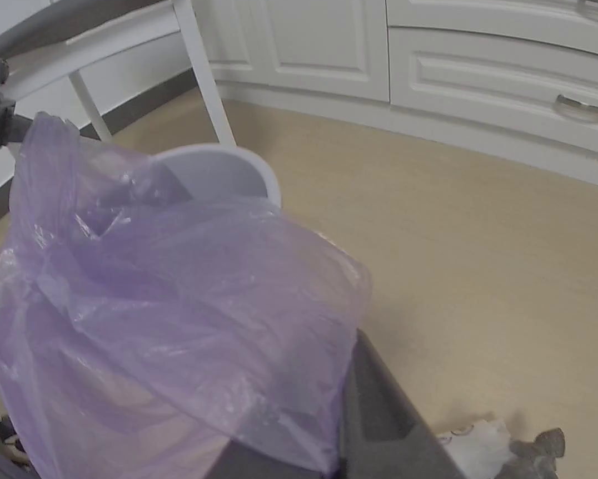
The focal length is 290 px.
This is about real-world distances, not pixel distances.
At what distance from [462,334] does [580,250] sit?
0.867 ft

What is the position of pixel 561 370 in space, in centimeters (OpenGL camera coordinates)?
(31.3, -18.0, -26.5)

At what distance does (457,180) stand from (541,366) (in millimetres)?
365

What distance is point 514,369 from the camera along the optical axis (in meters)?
0.289

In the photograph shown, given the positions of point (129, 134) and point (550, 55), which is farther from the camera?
point (129, 134)

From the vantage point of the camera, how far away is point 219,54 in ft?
2.708

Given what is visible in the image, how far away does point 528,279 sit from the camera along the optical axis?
0.352m

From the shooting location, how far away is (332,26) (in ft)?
1.734

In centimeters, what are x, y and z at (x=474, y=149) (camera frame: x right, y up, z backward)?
(38.7, 18.7, -54.4)

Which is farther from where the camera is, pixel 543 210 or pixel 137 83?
pixel 137 83

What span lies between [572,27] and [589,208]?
0.330 metres

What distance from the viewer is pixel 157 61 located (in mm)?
1006

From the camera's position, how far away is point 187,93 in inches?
44.89

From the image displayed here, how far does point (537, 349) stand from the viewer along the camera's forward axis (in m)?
0.293

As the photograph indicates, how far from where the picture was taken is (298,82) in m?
0.713

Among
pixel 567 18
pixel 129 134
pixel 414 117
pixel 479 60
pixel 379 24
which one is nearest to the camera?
pixel 567 18

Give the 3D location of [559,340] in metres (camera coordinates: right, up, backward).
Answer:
(0.329, -0.150, -0.287)

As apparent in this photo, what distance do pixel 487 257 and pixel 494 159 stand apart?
0.879 ft

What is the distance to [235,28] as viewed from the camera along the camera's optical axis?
69.9 cm

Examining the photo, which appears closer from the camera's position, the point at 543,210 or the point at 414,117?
the point at 543,210

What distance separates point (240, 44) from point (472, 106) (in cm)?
67.7

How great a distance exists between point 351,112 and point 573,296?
0.627 metres

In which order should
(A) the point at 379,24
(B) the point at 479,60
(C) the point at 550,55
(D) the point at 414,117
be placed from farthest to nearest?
(D) the point at 414,117 > (A) the point at 379,24 > (B) the point at 479,60 > (C) the point at 550,55
